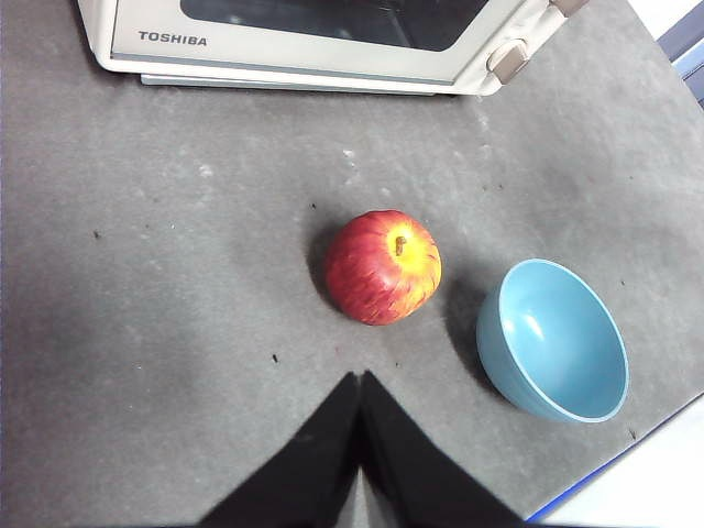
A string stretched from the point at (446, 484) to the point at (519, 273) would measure 332 millimetres.
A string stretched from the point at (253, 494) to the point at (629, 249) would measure 591 millimetres.
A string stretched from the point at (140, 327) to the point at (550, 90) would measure 582 millimetres.
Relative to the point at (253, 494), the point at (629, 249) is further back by 494 millimetres.
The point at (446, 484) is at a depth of 72 millimetres.
